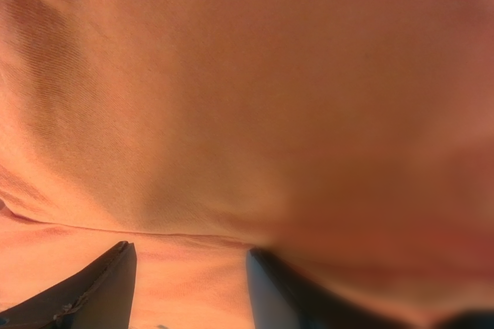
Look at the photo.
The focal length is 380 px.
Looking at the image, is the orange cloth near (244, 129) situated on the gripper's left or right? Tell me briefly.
right
